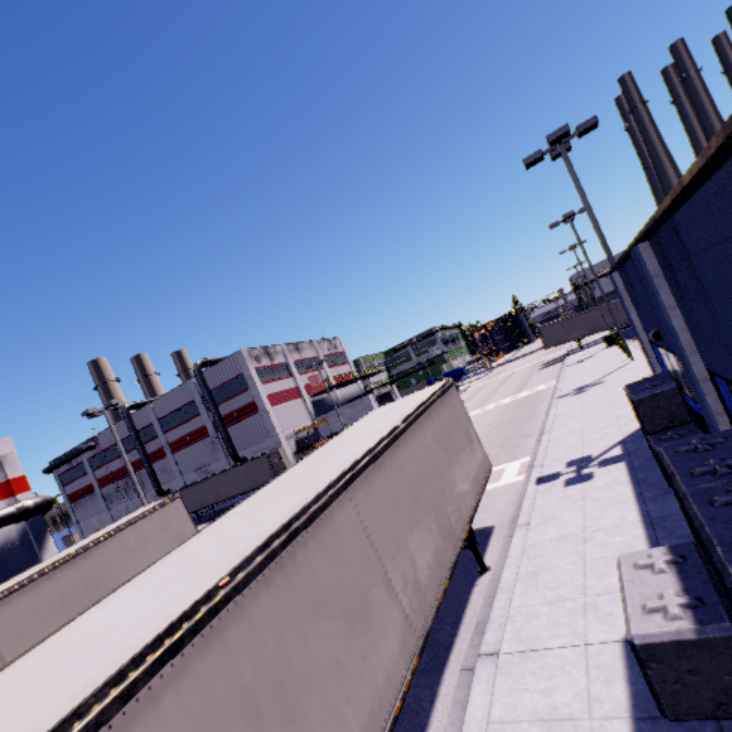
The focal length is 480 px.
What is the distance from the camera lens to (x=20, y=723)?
3.03m

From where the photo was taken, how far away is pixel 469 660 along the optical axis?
7515mm

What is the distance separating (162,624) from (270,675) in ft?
3.96

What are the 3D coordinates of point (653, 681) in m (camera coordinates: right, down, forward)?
(2.98, 3.32, 4.93)

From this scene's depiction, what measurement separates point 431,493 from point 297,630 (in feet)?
16.2

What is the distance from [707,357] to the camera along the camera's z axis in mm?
8185

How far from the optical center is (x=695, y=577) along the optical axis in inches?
221

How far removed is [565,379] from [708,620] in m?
33.0

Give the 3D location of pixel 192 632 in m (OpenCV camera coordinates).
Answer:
(-1.48, 2.27, 3.76)

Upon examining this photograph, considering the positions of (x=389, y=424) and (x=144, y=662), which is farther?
(x=389, y=424)

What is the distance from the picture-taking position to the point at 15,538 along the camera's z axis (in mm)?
24880

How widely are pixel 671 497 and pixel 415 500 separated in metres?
5.64

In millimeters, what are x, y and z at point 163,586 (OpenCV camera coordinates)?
(-2296, 2511, 5048)

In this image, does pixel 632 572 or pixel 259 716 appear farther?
pixel 632 572

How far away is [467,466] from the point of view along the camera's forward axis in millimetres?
11868

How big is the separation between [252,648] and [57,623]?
1280 centimetres

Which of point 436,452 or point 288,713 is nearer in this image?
point 288,713

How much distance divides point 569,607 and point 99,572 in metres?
14.1

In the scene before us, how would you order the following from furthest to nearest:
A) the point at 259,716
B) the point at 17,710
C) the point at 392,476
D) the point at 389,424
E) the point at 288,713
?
the point at 389,424 → the point at 392,476 → the point at 288,713 → the point at 259,716 → the point at 17,710

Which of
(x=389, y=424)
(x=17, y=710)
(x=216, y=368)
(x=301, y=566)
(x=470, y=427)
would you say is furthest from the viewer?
(x=216, y=368)

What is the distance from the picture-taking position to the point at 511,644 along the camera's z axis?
7.22 m

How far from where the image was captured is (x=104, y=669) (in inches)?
132

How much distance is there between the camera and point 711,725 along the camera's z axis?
486 centimetres
